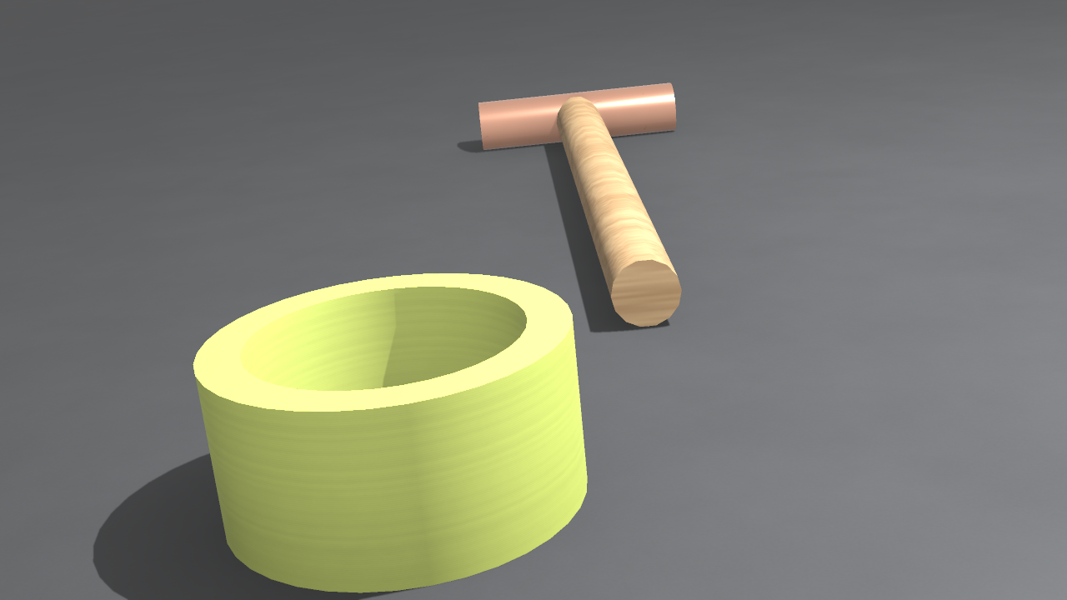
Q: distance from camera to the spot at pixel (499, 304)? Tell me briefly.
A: The spot at pixel (499, 304) is at a depth of 0.383m.
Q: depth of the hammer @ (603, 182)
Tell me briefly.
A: The hammer @ (603, 182) has a depth from the camera of 0.583m.
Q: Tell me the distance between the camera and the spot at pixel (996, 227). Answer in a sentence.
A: From the lens, the spot at pixel (996, 227) is about 0.553m away.
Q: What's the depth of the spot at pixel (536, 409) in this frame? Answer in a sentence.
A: The range from the camera to the spot at pixel (536, 409) is 0.334m.
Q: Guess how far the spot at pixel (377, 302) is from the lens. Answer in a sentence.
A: Looking through the camera, the spot at pixel (377, 302) is about 0.398m away.
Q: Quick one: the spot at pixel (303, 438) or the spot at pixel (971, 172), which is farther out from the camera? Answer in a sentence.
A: Between the spot at pixel (971, 172) and the spot at pixel (303, 438), the object deeper in the scene is the spot at pixel (971, 172).
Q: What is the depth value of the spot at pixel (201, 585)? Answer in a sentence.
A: From the lens, the spot at pixel (201, 585) is about 0.341m away.
